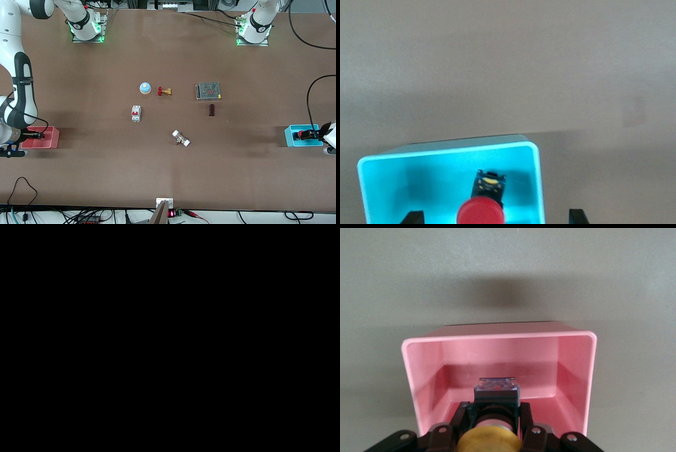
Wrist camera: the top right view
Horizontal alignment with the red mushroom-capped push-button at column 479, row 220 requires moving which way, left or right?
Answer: left
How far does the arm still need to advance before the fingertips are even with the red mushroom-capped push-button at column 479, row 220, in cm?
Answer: about 7 centimeters
